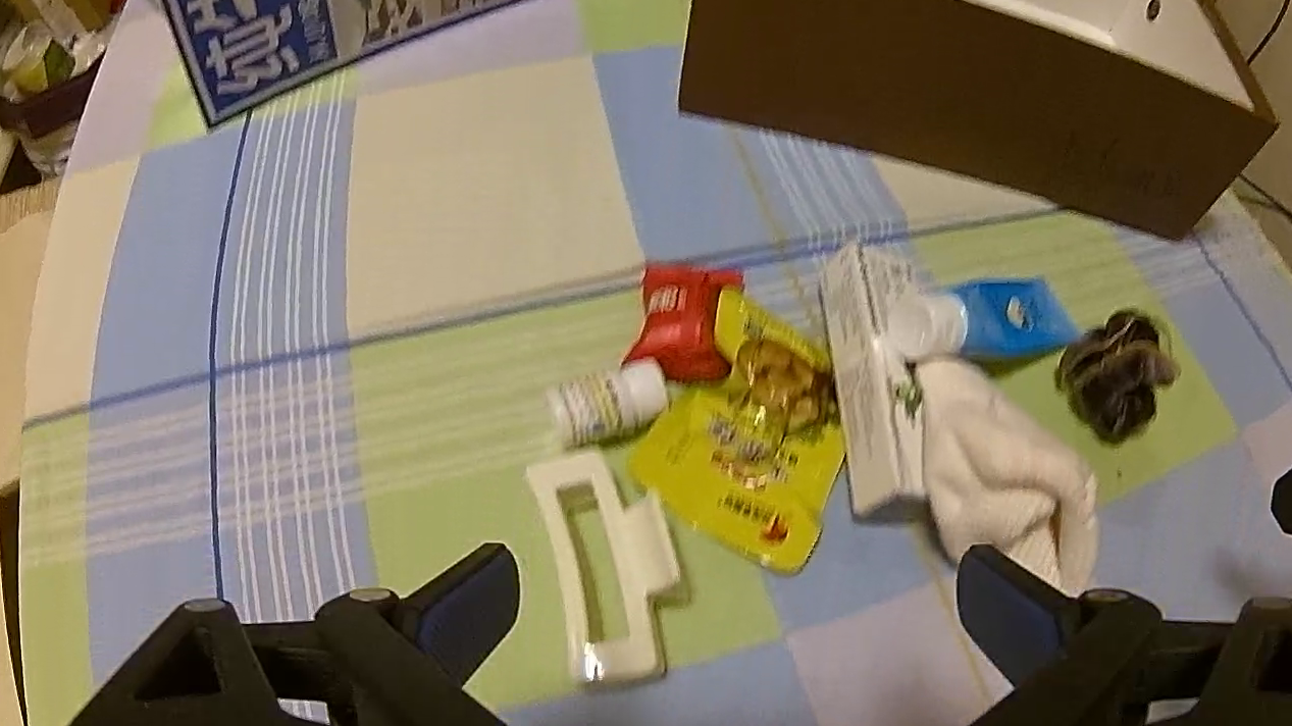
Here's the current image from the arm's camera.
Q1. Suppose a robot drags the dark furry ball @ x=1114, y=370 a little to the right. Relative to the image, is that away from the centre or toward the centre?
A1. away from the centre

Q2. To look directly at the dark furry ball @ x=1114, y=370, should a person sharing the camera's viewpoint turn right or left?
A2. right

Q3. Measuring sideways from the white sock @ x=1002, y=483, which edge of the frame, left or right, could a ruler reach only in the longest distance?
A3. left

